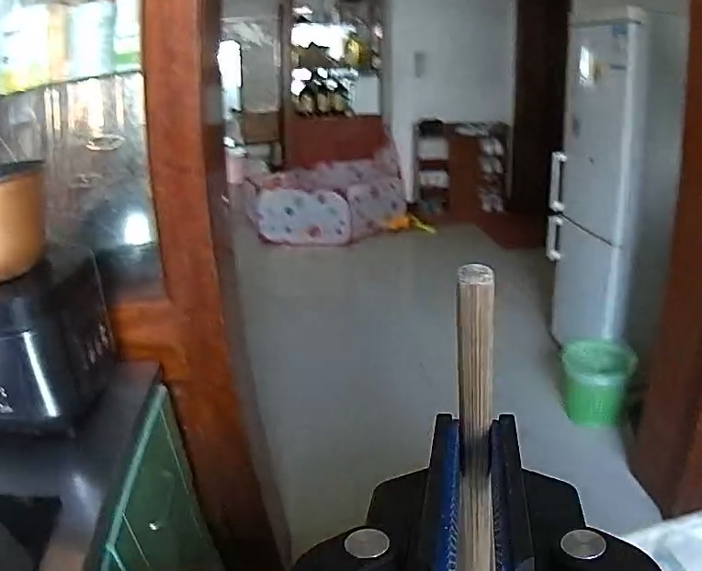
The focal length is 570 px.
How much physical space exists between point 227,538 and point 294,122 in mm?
4010

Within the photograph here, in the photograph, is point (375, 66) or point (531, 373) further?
point (375, 66)

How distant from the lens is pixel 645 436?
1511 mm

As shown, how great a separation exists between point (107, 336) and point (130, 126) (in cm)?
34.7

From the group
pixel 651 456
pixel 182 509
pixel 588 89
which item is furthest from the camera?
pixel 588 89

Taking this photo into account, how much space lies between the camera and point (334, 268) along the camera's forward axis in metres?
3.58

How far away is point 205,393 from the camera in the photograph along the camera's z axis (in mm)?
1045

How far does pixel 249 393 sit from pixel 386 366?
4.363 feet

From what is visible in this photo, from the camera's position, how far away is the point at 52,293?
0.72m

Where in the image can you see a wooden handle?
(474, 357)

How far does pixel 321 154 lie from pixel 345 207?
100.6 cm

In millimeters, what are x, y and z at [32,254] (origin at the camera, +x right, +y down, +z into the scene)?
(-472, -44, 735)

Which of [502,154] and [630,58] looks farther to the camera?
[502,154]

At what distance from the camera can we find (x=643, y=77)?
5.239 ft

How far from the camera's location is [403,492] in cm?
9.6

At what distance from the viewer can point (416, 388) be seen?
2.25m

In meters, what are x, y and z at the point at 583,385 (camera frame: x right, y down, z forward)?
(0.800, 0.355, 1.840)

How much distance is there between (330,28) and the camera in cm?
447.3
